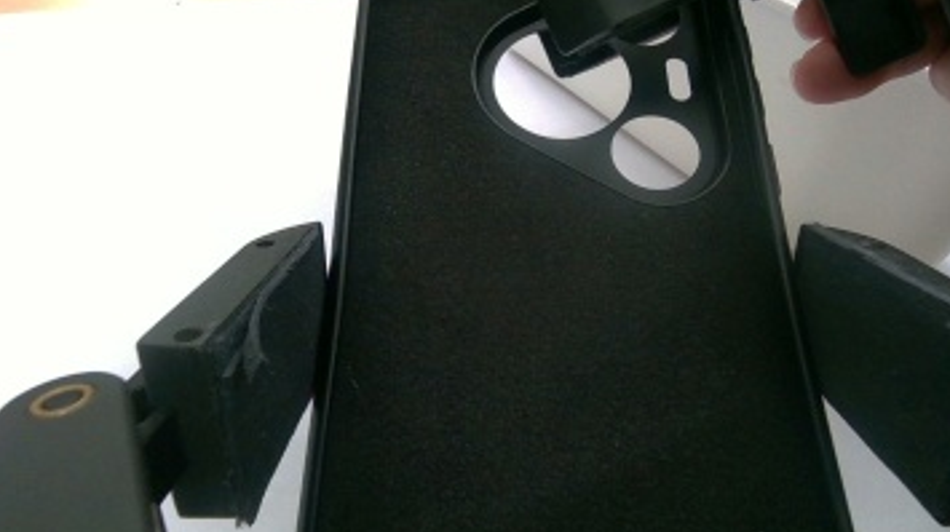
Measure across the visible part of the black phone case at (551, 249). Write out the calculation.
True span ~ 7.0 cm
Endpoints: (334, 249), (784, 251)
Span in the image = sqrt((784 - 334)**2 + (251 - 249)**2) = 450 px
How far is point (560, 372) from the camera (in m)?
0.084
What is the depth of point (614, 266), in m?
0.092
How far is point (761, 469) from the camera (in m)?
0.077
